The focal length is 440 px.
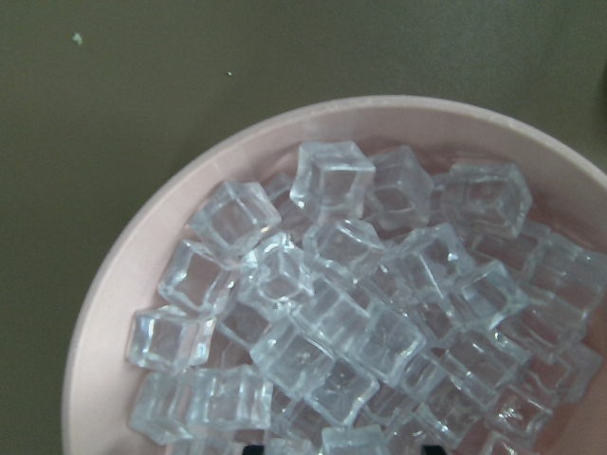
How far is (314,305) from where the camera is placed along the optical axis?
0.576ft

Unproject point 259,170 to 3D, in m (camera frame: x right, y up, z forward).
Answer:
(-0.017, 0.021, 0.162)

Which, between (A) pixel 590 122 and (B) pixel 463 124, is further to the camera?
(A) pixel 590 122

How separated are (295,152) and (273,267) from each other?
0.05 m

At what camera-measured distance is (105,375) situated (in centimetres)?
15.2

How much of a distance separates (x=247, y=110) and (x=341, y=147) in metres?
0.09

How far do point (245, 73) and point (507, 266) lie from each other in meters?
0.16

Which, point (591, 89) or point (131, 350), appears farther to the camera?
point (591, 89)

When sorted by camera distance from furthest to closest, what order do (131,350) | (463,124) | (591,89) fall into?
(591,89) > (131,350) > (463,124)

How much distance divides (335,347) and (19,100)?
212 mm

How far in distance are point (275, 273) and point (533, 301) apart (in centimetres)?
9.8

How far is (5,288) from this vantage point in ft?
0.78

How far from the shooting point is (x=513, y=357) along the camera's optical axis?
17.2cm

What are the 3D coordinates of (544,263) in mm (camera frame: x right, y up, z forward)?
(90, -14, 163)

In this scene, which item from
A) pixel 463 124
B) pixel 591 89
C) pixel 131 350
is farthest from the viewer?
pixel 591 89

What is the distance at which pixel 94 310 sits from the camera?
0.457 feet

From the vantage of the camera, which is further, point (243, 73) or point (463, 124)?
point (243, 73)

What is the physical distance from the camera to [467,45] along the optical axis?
22.8 cm

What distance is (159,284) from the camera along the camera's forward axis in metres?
0.17

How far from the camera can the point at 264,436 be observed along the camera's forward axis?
0.18 m

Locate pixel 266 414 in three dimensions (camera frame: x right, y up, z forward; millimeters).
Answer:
(-15, -75, 174)

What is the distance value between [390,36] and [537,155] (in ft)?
0.39

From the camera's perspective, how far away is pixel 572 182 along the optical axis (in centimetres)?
14.2
